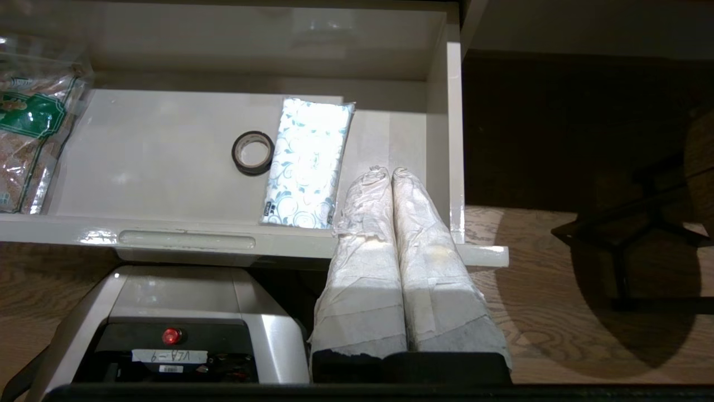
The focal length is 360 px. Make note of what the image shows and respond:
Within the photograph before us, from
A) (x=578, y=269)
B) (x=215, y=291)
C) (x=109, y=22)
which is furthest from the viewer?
(x=578, y=269)

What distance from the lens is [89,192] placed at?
21.25 inches

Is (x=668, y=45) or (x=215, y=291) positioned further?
(x=668, y=45)

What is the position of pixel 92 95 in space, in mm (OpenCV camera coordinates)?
(-436, -178, 579)

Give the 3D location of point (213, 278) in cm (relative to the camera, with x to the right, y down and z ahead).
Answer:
(-25.9, 13.1, 63.5)

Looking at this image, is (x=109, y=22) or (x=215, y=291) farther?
(x=215, y=291)

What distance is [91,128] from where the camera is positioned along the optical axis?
56.6 centimetres

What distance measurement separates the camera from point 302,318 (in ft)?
2.795

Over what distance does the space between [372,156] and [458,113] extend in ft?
0.587

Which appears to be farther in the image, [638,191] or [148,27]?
[638,191]

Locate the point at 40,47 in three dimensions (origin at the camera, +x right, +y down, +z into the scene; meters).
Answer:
(-0.462, -0.228, 0.513)

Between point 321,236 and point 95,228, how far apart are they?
204 mm

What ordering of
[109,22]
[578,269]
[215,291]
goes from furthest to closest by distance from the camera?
[578,269], [215,291], [109,22]

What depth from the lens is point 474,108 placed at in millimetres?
989

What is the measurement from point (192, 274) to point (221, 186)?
0.202 meters

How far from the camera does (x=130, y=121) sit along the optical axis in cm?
56.6

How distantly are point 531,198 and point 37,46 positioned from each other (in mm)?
1019

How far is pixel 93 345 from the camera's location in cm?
61.4

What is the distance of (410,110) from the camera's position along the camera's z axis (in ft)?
1.870

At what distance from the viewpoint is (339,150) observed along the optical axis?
1.717ft

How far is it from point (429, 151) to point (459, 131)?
12.3cm

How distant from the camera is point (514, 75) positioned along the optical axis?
1.013 meters

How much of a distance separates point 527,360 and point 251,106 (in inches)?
31.62
